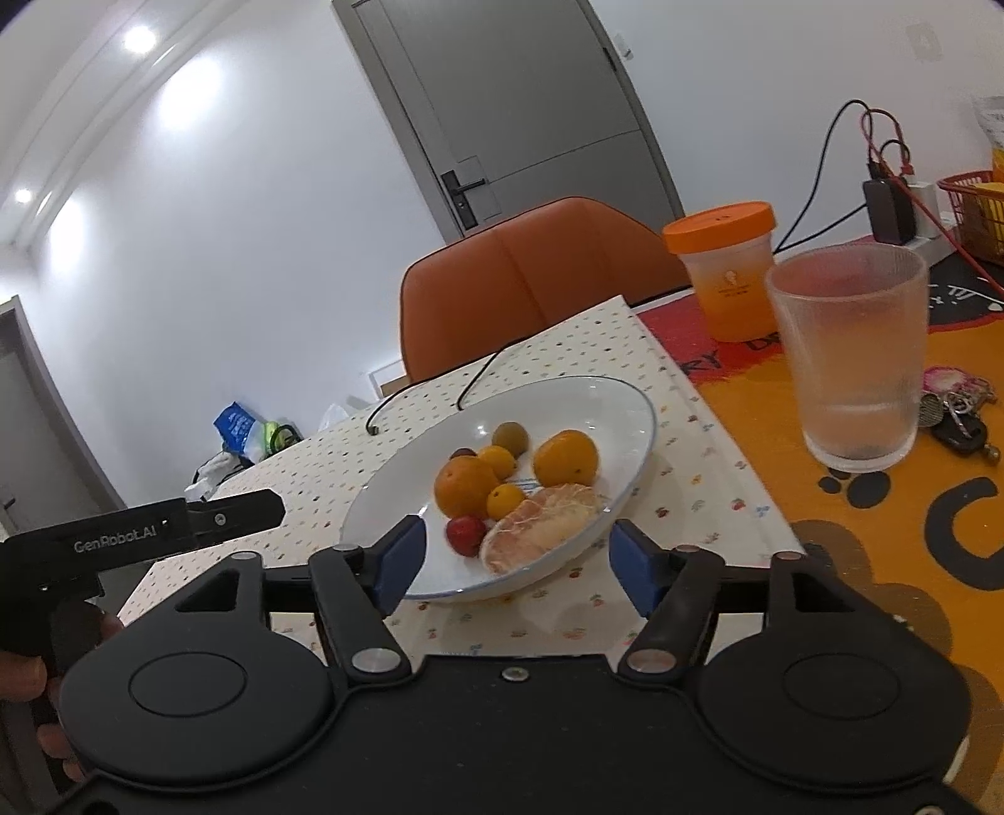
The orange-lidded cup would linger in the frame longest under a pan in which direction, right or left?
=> right
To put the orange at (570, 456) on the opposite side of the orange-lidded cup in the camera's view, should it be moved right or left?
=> right
